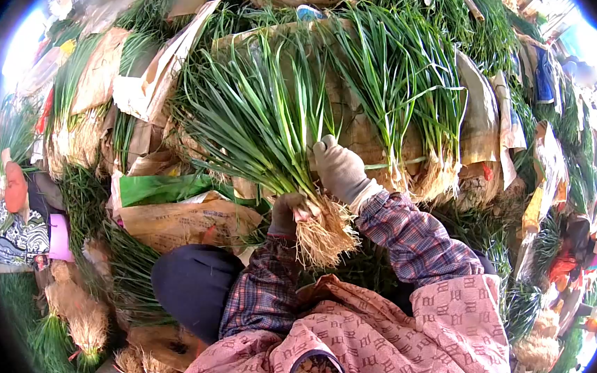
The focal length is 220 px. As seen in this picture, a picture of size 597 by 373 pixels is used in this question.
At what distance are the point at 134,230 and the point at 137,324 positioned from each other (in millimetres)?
389

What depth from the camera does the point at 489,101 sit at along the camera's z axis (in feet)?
1.40

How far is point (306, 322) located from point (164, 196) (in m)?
0.55

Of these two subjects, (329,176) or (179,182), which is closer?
(329,176)

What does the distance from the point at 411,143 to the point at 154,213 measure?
744 millimetres

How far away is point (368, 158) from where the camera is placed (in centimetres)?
49.4

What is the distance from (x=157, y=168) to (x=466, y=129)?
3.104 ft

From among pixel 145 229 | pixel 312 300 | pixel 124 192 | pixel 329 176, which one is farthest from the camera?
pixel 145 229

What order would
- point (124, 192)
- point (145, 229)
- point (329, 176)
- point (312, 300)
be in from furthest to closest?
point (145, 229) > point (124, 192) > point (312, 300) > point (329, 176)

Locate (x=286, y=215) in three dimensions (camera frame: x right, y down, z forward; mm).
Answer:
(-21, 52, 391)

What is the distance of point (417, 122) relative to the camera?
0.48m

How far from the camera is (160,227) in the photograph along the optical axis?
1.989 ft

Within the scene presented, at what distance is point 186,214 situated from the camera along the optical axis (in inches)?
24.38

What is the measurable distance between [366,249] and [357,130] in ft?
1.27

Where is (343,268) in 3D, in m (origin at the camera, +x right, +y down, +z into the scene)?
(0.134, 0.247, 0.607)

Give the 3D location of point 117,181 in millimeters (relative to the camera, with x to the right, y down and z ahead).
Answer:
(-502, -17, 435)

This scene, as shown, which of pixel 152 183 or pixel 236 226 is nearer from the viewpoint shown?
pixel 152 183

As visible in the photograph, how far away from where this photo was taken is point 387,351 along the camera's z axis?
0.559 feet

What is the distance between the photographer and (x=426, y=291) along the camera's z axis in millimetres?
236

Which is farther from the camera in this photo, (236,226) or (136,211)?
(236,226)

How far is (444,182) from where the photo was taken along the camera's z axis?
467 millimetres

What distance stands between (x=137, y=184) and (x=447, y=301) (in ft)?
2.34

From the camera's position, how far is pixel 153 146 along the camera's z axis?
0.54 metres
